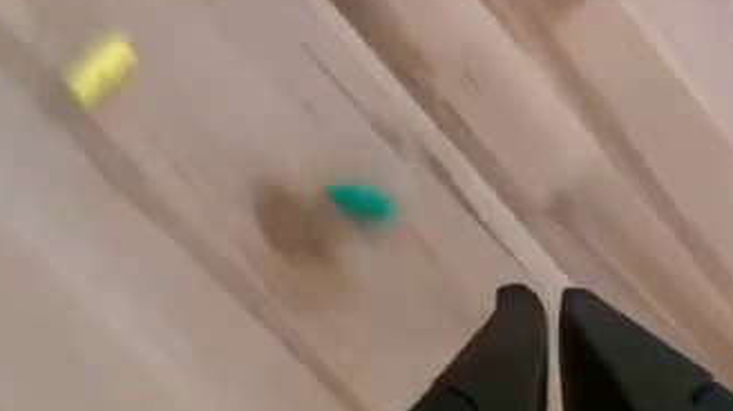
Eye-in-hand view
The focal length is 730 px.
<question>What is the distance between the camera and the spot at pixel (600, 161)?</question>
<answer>10.8 in.</answer>
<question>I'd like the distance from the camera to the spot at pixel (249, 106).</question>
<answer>10.6 in.</answer>
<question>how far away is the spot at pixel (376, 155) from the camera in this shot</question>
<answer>Roughly 10.7 in.</answer>
